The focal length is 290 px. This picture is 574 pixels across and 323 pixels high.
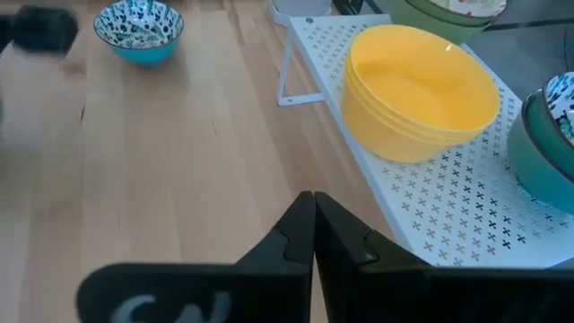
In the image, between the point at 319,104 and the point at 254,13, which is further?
the point at 254,13

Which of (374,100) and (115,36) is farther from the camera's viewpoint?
(115,36)

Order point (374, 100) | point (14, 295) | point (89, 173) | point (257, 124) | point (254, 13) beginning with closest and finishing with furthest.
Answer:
point (374, 100) < point (14, 295) < point (89, 173) < point (257, 124) < point (254, 13)

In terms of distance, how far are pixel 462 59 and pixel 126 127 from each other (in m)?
0.41

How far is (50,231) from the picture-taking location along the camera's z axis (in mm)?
313

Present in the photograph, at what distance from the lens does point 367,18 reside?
37.8 centimetres

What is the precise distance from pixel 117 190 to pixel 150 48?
0.20 metres

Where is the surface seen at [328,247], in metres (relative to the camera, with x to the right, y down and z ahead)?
(0.013, 0.024, 0.081)

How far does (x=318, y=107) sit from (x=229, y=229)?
0.25 m

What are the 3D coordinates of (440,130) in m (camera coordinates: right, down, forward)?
(0.105, -0.021, 0.194)

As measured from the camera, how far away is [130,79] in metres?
0.47

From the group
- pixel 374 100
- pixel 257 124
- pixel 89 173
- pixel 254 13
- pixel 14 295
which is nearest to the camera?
pixel 374 100

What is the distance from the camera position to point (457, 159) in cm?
26.9

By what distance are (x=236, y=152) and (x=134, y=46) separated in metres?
0.24

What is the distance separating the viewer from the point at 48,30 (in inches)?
9.94

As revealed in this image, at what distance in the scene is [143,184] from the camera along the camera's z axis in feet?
1.19

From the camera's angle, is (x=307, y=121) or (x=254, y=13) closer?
(x=307, y=121)

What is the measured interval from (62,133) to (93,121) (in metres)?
0.04

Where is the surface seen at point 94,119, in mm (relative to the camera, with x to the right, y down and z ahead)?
(-269, -61, 410)

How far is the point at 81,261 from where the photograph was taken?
11.83 inches

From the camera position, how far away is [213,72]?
50.1 cm

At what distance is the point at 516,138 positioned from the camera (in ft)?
0.78

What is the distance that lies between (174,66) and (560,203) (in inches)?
20.56
